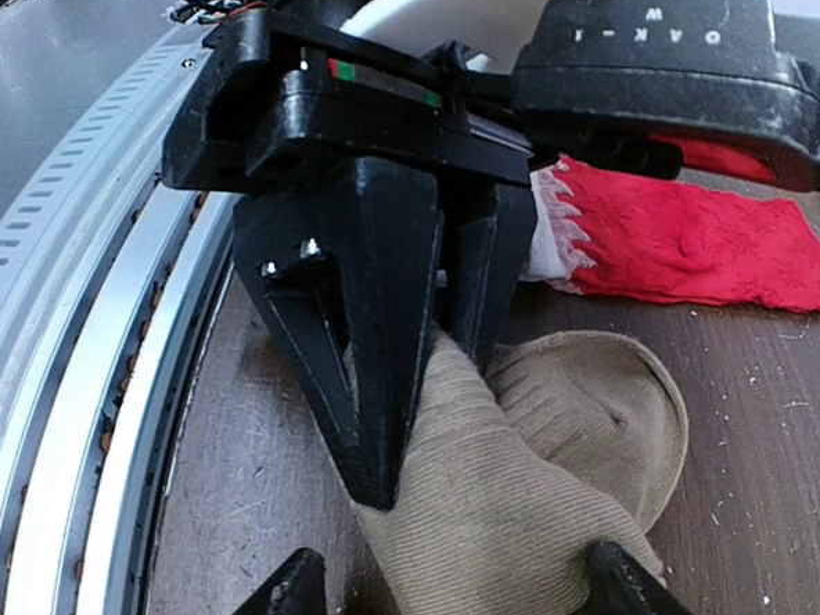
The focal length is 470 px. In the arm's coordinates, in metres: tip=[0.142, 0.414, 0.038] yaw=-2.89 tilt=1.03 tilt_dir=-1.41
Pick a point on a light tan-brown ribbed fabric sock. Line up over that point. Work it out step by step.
Light tan-brown ribbed fabric sock: at (478, 546)
Spot straight below the gripper: (456, 573)
Offset right in the image ≈ 0.003 m
Offset up in the image ≈ 0.004 m
Image right, in the arm's axes = (cos(yaw), sin(yaw)) = (cos(-2.89), sin(-2.89)) = (-0.969, -0.249)
Image up, in the arm's axes = (-sin(yaw), cos(yaw)) = (0.249, -0.969)
Move = offset right * image right + offset up * image up = 0.003 * (-0.969, -0.249) + 0.004 * (0.249, -0.969) = (-0.002, -0.005) m
New position = tip + move = (0.142, 0.414) + (-0.002, -0.005) = (0.140, 0.409) m
Length of the move = sqrt((-0.002)^2 + (-0.005)^2) = 0.005 m
Already lined up (within 0.02 m)? 0.005 < 0.02, so yes
